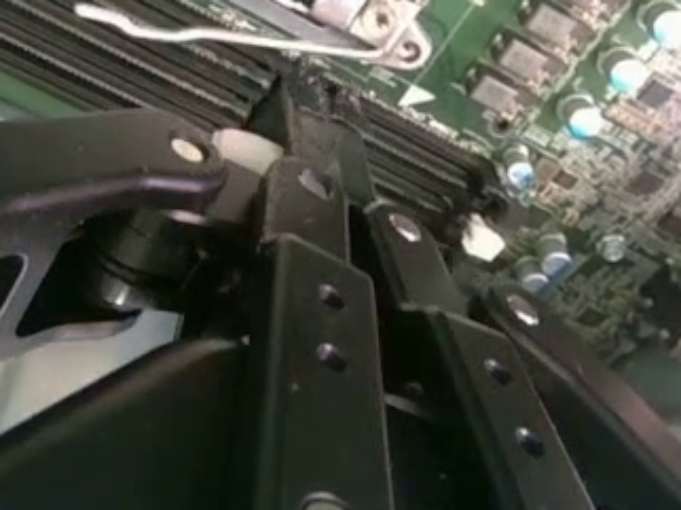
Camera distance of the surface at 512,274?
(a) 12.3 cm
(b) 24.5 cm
(b) 24.5 cm
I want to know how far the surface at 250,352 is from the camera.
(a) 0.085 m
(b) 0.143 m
(a) 0.085 m
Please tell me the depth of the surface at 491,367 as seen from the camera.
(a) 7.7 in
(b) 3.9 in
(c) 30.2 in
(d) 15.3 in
(b) 3.9 in
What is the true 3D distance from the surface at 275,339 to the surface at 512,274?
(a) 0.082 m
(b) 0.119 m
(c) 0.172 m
(c) 0.172 m
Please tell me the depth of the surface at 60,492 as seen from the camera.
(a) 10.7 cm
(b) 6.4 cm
(b) 6.4 cm
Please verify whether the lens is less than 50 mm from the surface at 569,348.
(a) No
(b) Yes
(a) No
